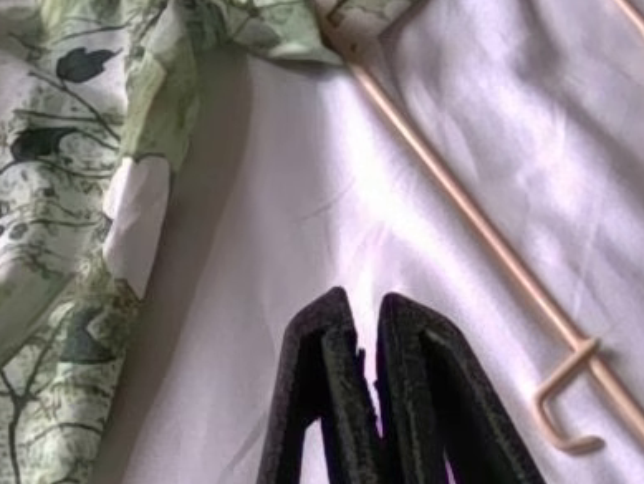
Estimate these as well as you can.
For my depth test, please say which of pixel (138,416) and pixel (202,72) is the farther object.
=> pixel (202,72)
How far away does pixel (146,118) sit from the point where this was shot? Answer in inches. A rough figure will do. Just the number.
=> 14
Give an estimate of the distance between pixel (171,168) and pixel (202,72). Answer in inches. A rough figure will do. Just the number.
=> 2
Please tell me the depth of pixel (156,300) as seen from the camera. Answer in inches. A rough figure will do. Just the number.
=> 13
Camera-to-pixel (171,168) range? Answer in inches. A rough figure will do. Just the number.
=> 14
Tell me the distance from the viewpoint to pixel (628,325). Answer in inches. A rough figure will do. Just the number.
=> 13
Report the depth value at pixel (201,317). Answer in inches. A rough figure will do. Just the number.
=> 13
